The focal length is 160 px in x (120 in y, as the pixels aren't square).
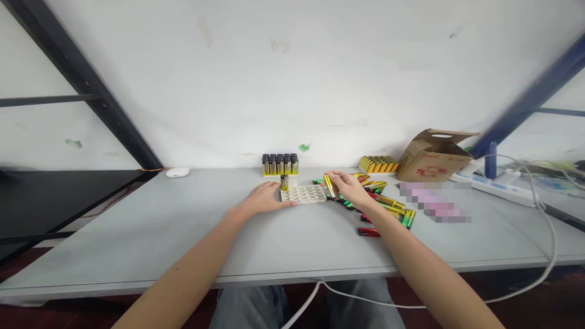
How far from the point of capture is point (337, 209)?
38.4 centimetres

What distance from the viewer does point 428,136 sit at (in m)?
0.46

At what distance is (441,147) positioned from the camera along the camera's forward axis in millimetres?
473

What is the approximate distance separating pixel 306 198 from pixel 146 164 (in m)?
0.54

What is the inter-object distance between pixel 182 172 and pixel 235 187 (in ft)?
0.58

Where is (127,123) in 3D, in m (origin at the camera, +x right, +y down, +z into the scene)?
(-0.472, -0.154, 0.473)

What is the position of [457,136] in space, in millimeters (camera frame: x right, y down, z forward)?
(477, -107, 433)

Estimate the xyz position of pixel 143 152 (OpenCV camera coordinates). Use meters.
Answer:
(-0.472, -0.049, 0.520)

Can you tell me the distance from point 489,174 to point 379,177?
412 millimetres

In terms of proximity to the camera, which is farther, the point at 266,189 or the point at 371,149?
the point at 371,149

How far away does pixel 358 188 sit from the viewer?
1.047 ft

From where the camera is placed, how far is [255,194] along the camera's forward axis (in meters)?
0.37

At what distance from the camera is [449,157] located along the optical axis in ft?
1.36

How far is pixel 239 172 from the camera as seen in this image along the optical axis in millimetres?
557

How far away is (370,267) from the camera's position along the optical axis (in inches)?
10.49

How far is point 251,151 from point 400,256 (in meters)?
0.49

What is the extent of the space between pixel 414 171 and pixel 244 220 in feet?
1.71

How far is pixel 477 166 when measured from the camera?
48.2 cm

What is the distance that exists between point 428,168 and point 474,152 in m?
0.28

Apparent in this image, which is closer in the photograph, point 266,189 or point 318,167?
point 266,189
